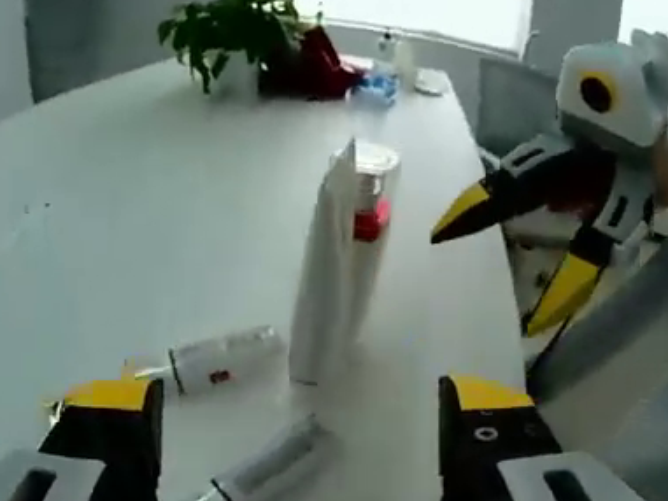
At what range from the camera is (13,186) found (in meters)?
0.423

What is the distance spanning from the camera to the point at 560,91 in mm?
193

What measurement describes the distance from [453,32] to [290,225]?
2122 mm

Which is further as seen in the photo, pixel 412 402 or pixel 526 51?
pixel 526 51

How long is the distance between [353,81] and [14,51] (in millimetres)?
2552

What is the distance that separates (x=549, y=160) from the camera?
0.210 meters

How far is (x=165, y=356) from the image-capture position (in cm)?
23.9

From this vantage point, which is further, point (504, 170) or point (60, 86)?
point (60, 86)

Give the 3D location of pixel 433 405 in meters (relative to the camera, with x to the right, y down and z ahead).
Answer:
(0.080, 0.123, 0.268)

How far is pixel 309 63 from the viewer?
0.881 meters

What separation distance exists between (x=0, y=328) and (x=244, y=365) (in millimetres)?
245

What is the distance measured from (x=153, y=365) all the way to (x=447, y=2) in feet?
7.792

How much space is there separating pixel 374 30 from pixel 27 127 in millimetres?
2000

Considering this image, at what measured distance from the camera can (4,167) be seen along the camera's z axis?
46.5 cm

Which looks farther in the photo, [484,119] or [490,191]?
[484,119]

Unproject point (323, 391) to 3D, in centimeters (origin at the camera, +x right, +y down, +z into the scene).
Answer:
(-0.6, 10.8, 27.0)

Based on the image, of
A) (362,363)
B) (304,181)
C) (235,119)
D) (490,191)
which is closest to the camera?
(490,191)

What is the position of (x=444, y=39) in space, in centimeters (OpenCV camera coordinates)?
(70.7, -125.6, 192.7)

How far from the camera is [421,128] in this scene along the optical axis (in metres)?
0.804

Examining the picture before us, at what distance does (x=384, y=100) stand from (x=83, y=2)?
9.545ft

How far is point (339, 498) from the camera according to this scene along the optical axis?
0.203 m

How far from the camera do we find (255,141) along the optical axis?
0.635 meters

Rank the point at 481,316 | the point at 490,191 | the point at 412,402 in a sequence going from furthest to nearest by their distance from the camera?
the point at 481,316, the point at 412,402, the point at 490,191
